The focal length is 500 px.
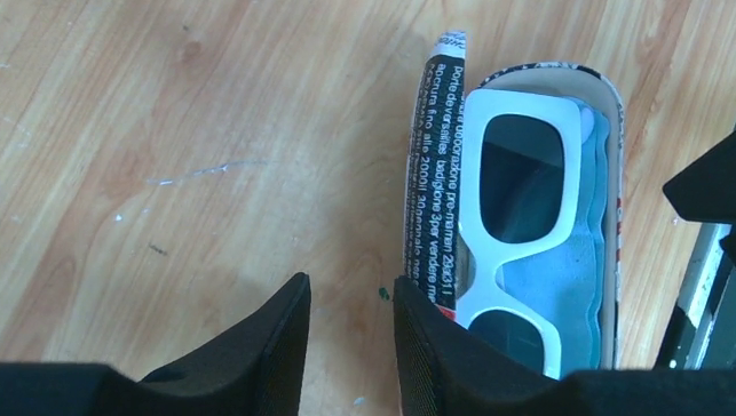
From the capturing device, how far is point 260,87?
0.18 m

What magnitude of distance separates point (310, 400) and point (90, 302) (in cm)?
8.8

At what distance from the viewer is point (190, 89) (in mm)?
175

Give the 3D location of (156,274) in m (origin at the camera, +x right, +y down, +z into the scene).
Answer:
(-0.074, 0.024, 0.170)

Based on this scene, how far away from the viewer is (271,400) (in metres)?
0.08

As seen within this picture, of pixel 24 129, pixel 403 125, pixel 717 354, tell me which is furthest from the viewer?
pixel 717 354

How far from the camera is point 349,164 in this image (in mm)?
197

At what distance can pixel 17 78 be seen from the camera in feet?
0.51

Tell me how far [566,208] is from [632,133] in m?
0.10

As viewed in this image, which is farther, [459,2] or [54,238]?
[459,2]

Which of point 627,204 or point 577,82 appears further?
point 627,204

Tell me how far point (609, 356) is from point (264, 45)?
0.17 metres

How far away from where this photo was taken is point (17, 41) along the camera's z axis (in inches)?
6.14

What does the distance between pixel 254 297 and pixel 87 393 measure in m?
0.15

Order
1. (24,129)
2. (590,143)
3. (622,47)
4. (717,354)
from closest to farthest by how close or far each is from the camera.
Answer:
(24,129) → (590,143) → (622,47) → (717,354)

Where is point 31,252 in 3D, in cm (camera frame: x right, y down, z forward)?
(-11.0, 1.4, 15.6)

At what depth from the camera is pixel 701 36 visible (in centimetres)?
26.8

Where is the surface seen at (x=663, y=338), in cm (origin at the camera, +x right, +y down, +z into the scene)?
(15.2, 6.8, 25.6)

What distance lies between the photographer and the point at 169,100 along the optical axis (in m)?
0.17

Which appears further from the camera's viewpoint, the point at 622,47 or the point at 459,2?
the point at 622,47

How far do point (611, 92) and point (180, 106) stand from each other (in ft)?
0.51

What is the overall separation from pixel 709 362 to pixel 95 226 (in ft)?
1.01

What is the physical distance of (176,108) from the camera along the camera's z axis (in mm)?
174
